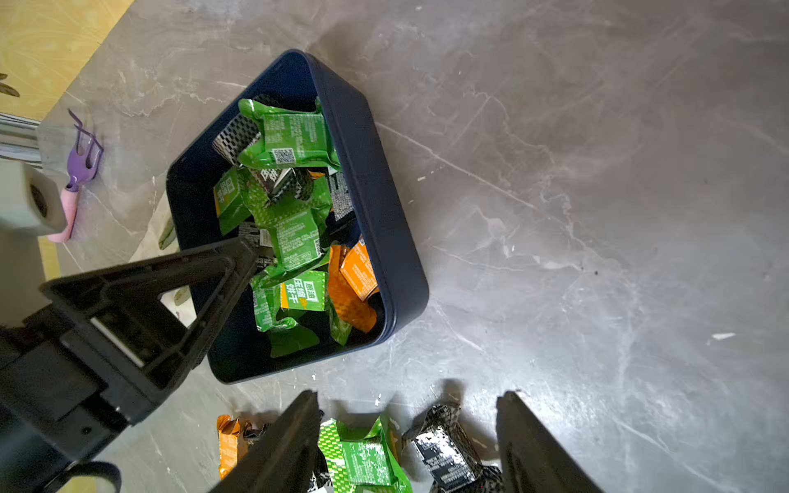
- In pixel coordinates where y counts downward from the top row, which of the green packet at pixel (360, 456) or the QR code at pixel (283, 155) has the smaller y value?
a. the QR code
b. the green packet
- a
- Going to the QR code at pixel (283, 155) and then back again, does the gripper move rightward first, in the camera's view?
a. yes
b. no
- b
